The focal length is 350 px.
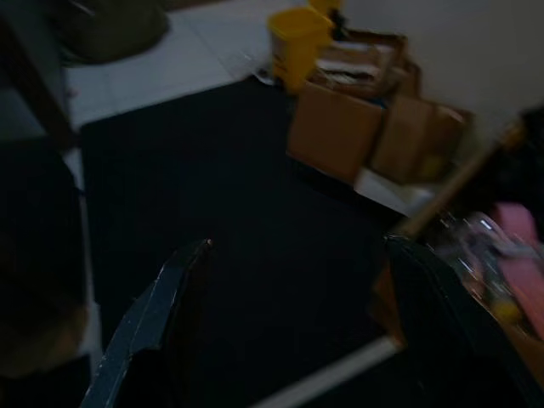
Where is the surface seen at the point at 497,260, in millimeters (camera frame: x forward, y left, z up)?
(514, -337, -90)

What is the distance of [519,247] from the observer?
1.693 ft

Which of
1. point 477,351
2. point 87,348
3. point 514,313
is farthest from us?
point 87,348

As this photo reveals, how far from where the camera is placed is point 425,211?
2.108 ft

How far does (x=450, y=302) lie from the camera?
0.250ft

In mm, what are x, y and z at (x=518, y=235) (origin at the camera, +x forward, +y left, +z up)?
(535, -384, -54)

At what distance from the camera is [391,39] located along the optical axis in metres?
0.933

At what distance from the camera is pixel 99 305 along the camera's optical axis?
0.900 m

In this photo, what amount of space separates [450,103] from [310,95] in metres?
0.378

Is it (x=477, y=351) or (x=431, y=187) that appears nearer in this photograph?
(x=477, y=351)

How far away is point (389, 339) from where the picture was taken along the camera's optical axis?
793mm

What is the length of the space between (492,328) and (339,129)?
905 millimetres

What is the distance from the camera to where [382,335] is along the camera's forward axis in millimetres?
800

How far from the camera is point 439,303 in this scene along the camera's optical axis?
7.8 centimetres

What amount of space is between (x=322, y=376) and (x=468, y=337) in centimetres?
77.1

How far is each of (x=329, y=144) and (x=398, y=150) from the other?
0.192m

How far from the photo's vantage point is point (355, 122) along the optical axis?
902mm

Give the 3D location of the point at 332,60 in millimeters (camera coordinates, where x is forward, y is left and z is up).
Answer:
(914, -160, 372)

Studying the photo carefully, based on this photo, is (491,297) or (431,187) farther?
(431,187)

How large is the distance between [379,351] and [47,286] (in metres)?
0.819

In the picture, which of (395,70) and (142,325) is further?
(395,70)

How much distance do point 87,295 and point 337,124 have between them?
32.21 inches

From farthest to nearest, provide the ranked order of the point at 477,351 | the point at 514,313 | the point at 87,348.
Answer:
1. the point at 87,348
2. the point at 514,313
3. the point at 477,351
